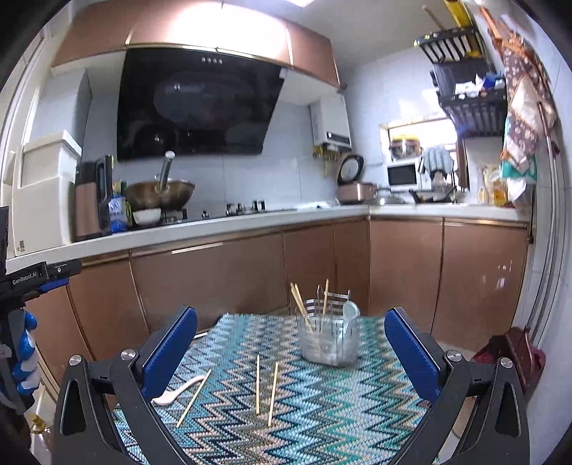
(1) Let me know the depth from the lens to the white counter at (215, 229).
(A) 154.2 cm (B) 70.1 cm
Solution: B
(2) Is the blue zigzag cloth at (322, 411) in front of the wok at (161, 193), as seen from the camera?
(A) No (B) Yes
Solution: B
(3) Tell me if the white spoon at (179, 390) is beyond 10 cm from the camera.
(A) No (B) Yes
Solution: B
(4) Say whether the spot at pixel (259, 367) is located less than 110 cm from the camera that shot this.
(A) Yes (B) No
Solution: A
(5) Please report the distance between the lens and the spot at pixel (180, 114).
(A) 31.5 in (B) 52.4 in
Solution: A
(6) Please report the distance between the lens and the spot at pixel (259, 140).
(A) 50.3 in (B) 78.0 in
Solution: A
